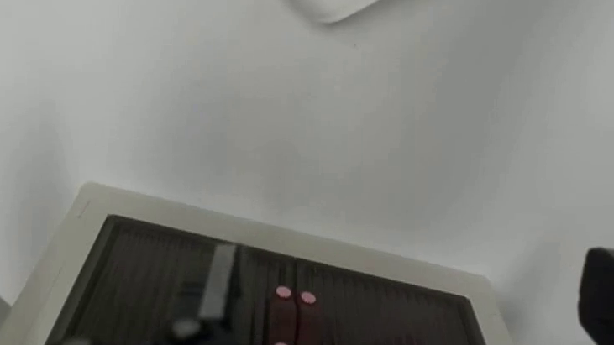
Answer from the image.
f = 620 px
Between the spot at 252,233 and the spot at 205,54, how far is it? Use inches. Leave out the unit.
7.6
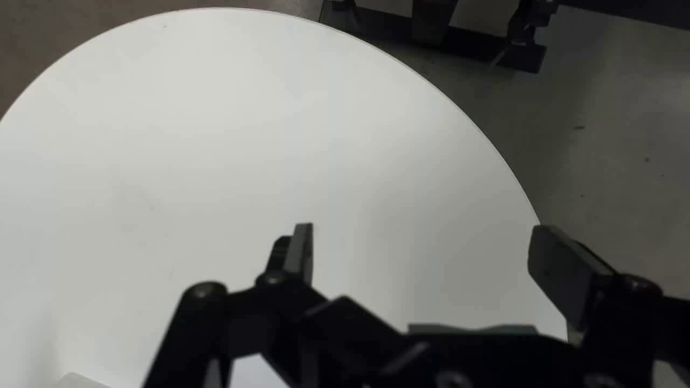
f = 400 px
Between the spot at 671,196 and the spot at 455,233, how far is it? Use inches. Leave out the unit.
44.4
